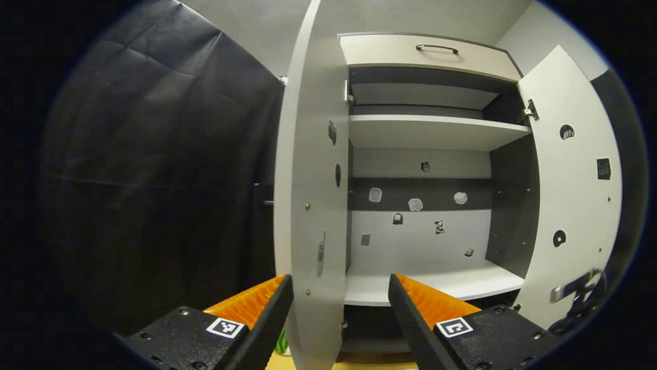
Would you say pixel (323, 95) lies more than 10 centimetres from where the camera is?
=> yes
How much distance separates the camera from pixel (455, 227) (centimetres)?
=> 53.3 centimetres
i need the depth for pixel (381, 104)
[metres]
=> 0.609 metres
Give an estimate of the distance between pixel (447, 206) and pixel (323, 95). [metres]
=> 0.527 metres
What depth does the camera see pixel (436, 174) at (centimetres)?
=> 56.0 centimetres
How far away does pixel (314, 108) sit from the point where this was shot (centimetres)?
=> 19.1 centimetres
